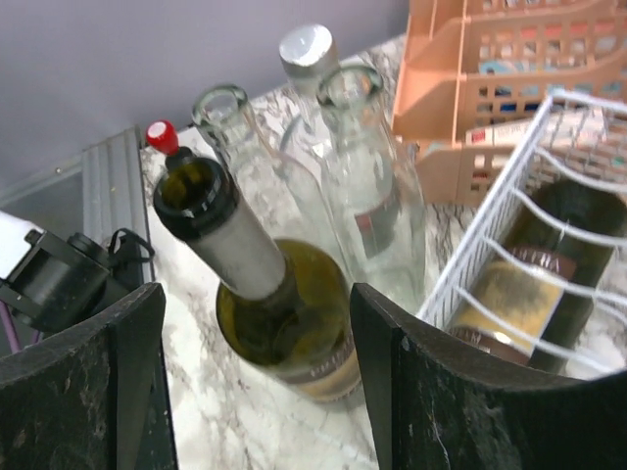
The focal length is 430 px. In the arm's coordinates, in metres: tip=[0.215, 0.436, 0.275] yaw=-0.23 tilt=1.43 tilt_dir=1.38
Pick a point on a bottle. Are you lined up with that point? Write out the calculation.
Bottle: at (284, 291)
Spot straight below the gripper: (305, 355)
Gap right in the picture ≈ 0.000 m
Gap up in the picture ≈ 0.018 m
Picture right, in the arm's axes = (cos(yaw), sin(yaw)) = (cos(-0.23), sin(-0.23)) = (0.974, -0.228)
Picture up, in the arm's axes = (-sin(yaw), cos(yaw)) = (0.228, 0.974)
Move = gap right × picture right + gap up × picture up = 0.000 × (0.974, -0.228) + 0.018 × (0.228, 0.974) = (0.004, 0.018) m
Goal = tip + move = (0.215, 0.436) + (0.004, 0.018) = (0.219, 0.454) m
Distance to move = √(0.004² + 0.018²) = 0.018 m
Lined up (within 0.02 m)? 0.018 < 0.02, so yes
